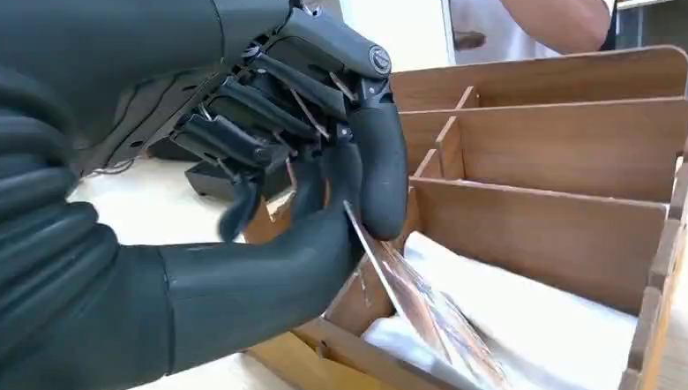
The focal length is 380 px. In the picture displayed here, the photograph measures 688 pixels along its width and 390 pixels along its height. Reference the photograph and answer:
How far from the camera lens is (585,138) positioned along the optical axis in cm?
18.7

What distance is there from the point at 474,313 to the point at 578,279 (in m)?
0.049

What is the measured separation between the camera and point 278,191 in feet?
1.768

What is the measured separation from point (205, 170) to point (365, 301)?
0.481m

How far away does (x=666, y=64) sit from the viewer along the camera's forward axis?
17.3 centimetres

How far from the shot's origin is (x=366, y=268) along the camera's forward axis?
18.2 centimetres

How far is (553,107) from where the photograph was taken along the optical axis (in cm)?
18.8

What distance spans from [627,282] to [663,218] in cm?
3.4

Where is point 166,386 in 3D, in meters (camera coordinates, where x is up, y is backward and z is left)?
(-0.129, -0.260, 0.120)

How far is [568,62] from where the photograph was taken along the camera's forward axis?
0.202 meters

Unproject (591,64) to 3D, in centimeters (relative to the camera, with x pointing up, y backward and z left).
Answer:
(6.8, -19.6, -12.9)

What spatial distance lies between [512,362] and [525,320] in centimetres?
1.8

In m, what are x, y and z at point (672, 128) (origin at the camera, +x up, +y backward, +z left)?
(0.029, -0.163, -0.144)

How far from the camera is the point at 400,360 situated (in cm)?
13.9

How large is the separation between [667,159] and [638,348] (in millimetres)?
106

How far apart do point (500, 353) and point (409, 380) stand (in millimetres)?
52

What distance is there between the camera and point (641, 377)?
0.352ft

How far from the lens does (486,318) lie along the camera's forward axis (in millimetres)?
171
